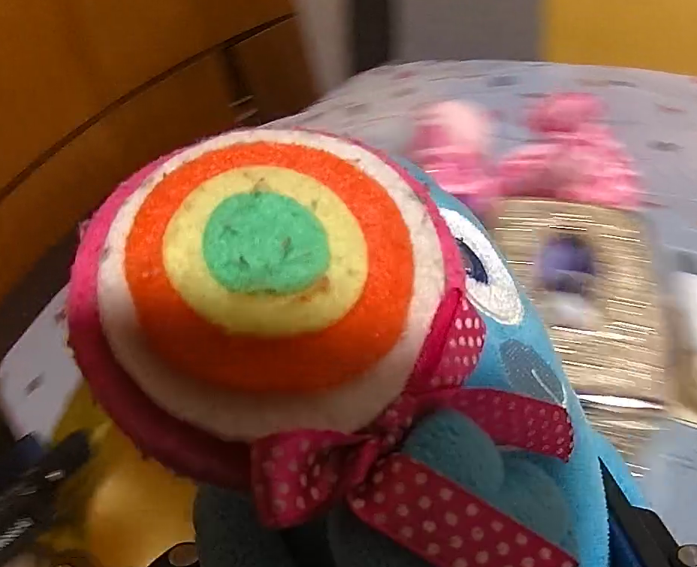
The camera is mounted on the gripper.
Is the distance from the camera to the point at (254, 393) smaller than the distance from the camera to the point at (577, 365)?
Answer: Yes.
Does the point at (83, 565) sit beyond the 100 millimeters mark from the camera?
Answer: Yes.
Checking: how far is the point at (474, 538) from my camera right now?
Answer: Around 46 millimeters.
From where this photo was taken, how far away is the point at (677, 254)?
Answer: Around 350 millimeters.
